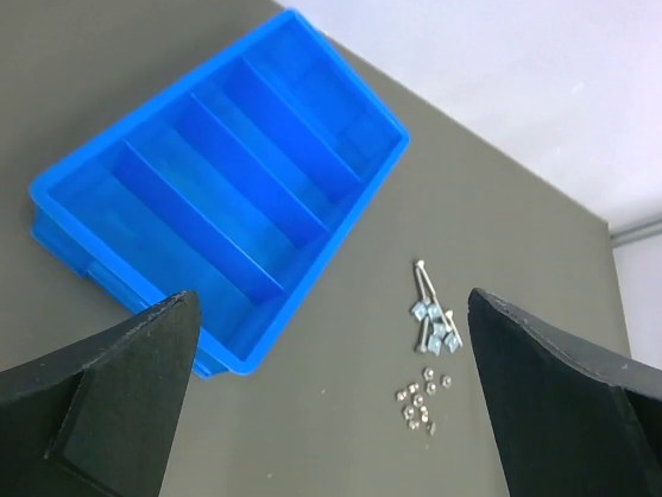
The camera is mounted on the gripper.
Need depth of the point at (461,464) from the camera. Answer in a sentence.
The distance from the camera to the point at (461,464) is 54.0 centimeters.
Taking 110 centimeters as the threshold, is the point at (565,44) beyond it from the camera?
No
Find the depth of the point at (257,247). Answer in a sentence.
The point at (257,247) sits 47.0 centimeters from the camera.
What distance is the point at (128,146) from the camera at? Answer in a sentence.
In camera coordinates, the point at (128,146) has a depth of 36.8 centimeters.
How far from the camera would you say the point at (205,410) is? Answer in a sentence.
The distance between the lens and the point at (205,410) is 39.7 centimeters.
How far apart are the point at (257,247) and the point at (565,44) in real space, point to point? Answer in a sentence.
The real-world distance between the point at (257,247) and the point at (565,44) is approximately 51.3 centimeters.
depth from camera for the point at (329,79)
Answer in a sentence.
Looking through the camera, the point at (329,79) is about 53.3 centimeters away.
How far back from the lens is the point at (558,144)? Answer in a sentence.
In camera coordinates, the point at (558,144) has a depth of 80.7 centimeters.
